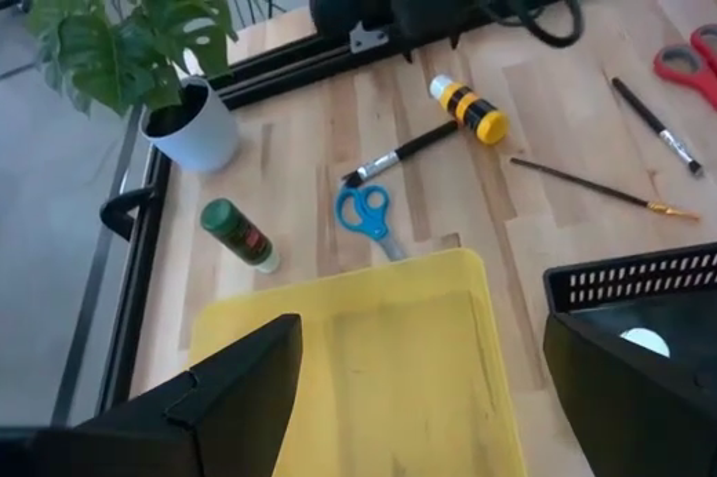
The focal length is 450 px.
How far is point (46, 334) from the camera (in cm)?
182.4
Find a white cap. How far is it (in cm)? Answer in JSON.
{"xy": [440, 83], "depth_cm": 48.6}
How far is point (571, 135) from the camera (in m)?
0.439
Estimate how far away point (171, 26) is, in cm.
42.6
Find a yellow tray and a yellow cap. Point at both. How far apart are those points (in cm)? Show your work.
Yellow tray: at (403, 422), depth ≈ 36.3 cm
Yellow cap: at (492, 130), depth ≈ 44.3 cm
Offset in the image plane ≈ 27.6 cm
Depth offset = 44.3 − 36.3 = 8.0 cm
Total distance = √(offset in the image plane² + depth offset²) = √(27.6² + 8.0²) = 28.7 cm
